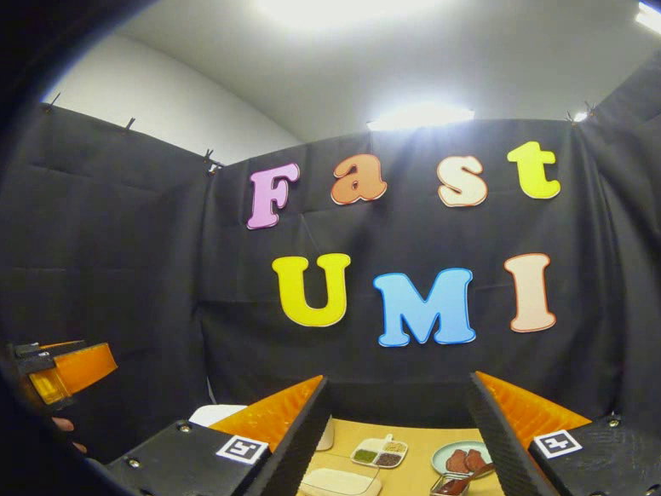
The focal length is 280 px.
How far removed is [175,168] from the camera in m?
1.188

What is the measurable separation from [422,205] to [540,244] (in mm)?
472

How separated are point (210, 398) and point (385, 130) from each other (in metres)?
1.725

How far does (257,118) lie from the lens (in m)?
2.889

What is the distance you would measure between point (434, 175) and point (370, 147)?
0.331m

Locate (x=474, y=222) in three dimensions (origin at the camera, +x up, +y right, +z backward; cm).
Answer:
(11.0, 50.9, -88.5)

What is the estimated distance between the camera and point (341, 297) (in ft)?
3.316

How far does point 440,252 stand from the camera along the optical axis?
910 mm

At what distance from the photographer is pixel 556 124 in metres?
0.817

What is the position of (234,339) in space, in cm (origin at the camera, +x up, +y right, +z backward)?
(-45.2, -45.7, -113.6)

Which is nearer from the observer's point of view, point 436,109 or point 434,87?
point 434,87

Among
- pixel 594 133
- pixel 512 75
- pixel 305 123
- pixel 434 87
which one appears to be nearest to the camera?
pixel 594 133

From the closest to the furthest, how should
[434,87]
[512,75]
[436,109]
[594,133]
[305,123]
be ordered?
[594,133] → [512,75] → [434,87] → [436,109] → [305,123]

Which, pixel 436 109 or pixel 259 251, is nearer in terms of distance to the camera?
pixel 259 251

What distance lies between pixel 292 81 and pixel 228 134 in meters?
0.909

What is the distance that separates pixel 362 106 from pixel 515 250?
280.5 centimetres

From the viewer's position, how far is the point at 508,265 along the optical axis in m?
0.798

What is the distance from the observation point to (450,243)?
904 mm

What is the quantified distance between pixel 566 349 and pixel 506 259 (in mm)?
450

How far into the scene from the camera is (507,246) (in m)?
0.815

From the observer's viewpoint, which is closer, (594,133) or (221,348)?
(594,133)

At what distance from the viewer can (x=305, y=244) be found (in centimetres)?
110.2

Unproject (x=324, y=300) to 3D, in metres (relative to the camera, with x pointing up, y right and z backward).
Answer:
(-0.225, -0.029, -1.036)
